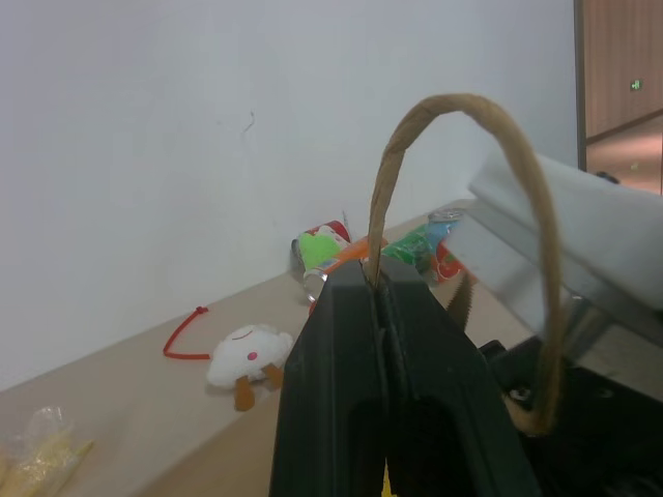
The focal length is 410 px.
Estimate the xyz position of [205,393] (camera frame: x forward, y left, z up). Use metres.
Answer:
(0.421, 0.130, -0.150)

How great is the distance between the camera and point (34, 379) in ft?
1.731

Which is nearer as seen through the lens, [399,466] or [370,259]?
[399,466]

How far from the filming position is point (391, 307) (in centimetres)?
7.0

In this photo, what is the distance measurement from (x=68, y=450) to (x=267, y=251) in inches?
15.86

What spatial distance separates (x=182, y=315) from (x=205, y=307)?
1.43 inches

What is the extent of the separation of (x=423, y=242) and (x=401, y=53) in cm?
43.4

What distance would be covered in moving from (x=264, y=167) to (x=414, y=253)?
11.30 inches

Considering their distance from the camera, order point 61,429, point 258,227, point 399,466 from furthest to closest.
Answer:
1. point 258,227
2. point 61,429
3. point 399,466

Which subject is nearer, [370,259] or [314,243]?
[370,259]

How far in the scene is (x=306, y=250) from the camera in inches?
25.07

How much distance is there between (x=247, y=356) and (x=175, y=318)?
267 mm

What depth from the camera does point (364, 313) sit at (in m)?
0.070

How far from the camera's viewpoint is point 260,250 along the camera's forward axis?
686mm

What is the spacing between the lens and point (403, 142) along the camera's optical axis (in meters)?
0.078

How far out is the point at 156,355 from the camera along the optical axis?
52.4 centimetres

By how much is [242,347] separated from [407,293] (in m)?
0.369

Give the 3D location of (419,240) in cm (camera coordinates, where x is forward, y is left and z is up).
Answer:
(57.9, -12.3, 1.3)

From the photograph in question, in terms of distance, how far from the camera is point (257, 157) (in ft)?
2.181

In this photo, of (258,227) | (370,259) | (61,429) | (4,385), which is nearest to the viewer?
(370,259)

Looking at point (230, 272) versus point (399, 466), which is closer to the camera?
point (399, 466)

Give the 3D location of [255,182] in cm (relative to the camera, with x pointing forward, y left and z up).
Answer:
(66.8, 12.4, 10.9)

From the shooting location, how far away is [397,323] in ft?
0.218
